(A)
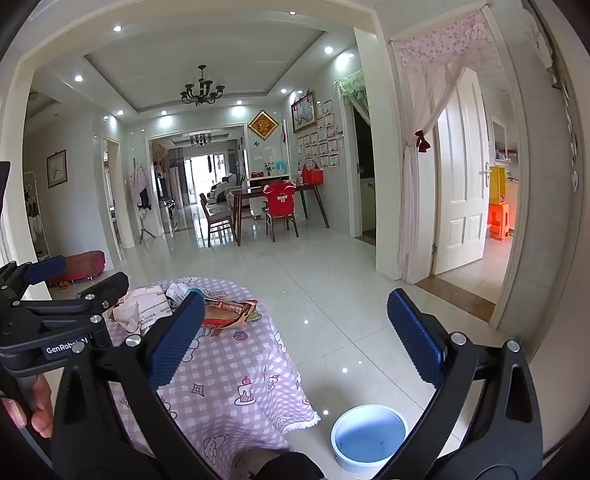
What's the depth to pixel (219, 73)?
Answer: 9.0 ft
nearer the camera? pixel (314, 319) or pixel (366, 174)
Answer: pixel (314, 319)
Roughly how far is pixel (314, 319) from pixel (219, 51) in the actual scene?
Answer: 10.1 ft
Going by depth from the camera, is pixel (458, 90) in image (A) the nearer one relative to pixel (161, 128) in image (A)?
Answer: yes
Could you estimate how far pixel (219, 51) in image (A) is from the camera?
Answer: 6.8 ft
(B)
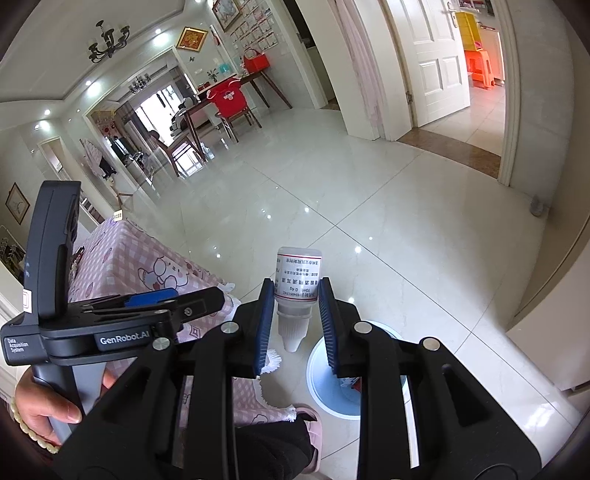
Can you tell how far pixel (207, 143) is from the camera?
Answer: 11.0 ft
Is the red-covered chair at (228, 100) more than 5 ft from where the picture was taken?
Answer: yes
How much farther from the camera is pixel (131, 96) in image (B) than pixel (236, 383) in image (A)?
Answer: 10.2 ft
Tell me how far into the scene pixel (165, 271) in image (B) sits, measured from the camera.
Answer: 1.1 ft
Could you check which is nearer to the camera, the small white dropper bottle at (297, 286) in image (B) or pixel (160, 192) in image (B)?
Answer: the small white dropper bottle at (297, 286) in image (B)
